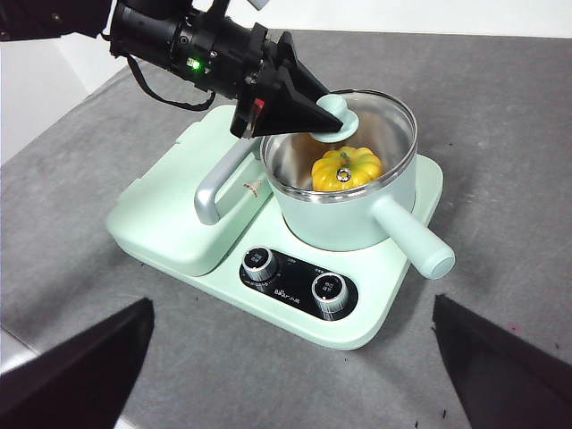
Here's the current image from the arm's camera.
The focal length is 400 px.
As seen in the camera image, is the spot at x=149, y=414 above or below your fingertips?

below

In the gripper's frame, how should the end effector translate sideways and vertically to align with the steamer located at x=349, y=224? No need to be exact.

right: 53 mm, down: 78 mm

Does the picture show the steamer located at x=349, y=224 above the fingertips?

yes

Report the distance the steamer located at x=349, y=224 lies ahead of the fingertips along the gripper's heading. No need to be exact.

~252 mm

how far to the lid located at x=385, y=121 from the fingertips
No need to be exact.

~335 mm

